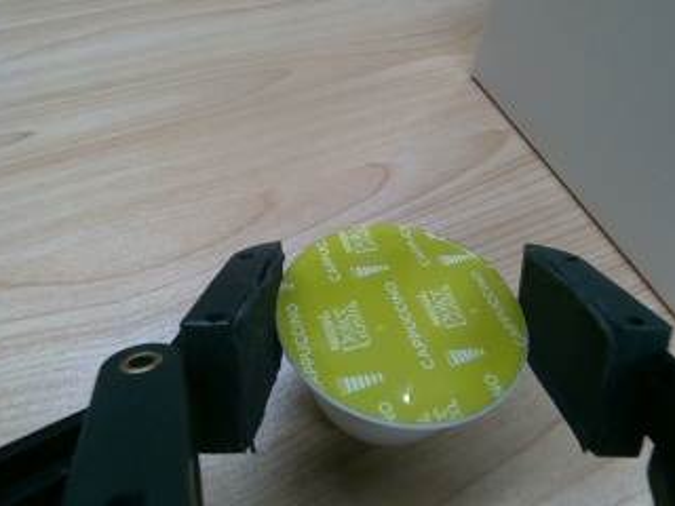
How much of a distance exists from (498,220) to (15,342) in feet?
0.489

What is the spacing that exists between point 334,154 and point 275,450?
0.100m

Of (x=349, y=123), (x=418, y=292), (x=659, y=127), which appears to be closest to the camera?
(x=418, y=292)

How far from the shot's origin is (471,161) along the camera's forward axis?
165 mm

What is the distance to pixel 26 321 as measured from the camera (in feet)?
0.436

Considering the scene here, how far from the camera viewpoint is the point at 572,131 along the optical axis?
0.147 meters

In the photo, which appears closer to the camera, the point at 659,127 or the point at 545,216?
the point at 659,127

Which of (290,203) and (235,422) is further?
(290,203)

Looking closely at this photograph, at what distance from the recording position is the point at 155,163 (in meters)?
0.164

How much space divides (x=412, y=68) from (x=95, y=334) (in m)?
0.154

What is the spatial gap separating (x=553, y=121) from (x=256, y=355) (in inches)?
5.17

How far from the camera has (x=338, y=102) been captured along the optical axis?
181mm

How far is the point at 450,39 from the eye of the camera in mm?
204

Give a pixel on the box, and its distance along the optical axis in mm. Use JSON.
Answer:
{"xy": [667, 138], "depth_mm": 117}

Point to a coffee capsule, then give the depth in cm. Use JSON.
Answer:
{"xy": [403, 310], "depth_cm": 8.8}

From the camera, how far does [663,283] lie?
13.2 cm

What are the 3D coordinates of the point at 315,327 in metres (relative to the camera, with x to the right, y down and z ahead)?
(-0.004, 0.014, 0.086)

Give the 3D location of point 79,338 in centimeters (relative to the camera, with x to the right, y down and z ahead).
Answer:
(-7.2, 2.4, 13.0)

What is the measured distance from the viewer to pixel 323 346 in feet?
0.272
